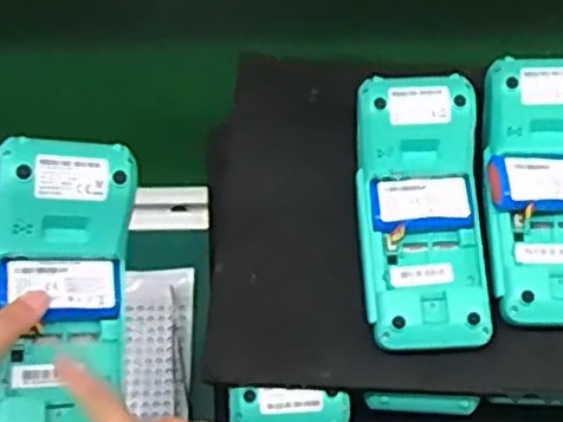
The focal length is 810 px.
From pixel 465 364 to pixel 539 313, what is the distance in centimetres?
5.7

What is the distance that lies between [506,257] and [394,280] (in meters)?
0.07

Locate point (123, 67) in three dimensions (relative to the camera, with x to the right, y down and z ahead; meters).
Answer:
(-0.164, -0.149, 0.845)

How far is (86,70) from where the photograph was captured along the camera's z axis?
2.854 feet

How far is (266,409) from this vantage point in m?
0.52

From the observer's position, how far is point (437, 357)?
1.698 ft

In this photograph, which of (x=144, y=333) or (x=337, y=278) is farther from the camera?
(x=144, y=333)

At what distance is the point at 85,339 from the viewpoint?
483mm

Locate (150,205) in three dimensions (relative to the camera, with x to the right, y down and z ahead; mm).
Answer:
(-115, -6, 721)

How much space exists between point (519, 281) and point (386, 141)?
0.406ft

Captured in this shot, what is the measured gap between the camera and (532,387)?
0.51m

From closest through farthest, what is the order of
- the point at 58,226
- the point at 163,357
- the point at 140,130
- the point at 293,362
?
the point at 58,226 → the point at 293,362 → the point at 163,357 → the point at 140,130

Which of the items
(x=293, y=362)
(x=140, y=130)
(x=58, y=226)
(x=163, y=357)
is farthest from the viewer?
(x=140, y=130)

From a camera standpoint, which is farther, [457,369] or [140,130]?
[140,130]

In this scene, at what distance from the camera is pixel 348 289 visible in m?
0.54

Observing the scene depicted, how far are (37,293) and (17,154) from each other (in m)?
0.08

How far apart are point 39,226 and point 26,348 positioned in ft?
0.22

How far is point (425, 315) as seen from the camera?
1.651 feet

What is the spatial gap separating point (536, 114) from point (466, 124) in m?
0.05

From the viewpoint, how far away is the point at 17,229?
0.46 metres

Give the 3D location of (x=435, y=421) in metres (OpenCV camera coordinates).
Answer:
(0.110, 0.149, 0.581)

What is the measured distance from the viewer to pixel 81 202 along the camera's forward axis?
1.536 ft

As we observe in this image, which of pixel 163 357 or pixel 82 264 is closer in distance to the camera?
pixel 82 264
